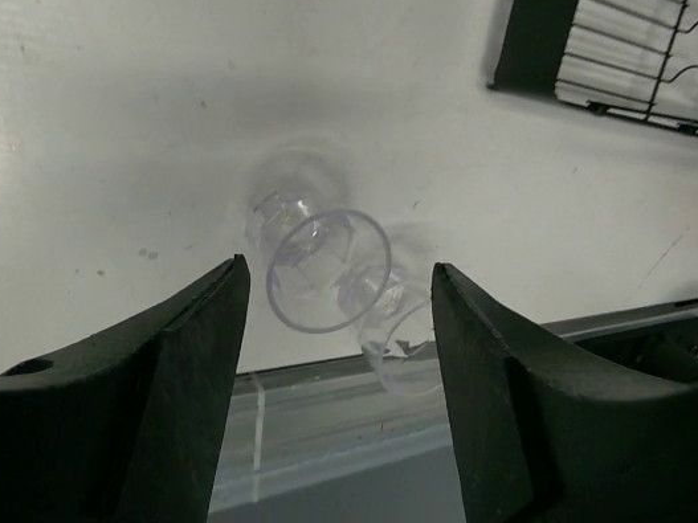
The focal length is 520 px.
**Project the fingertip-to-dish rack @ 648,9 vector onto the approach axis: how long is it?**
0.257 metres

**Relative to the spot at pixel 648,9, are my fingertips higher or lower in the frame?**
lower

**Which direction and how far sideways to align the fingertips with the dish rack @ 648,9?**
right 0.204 metres

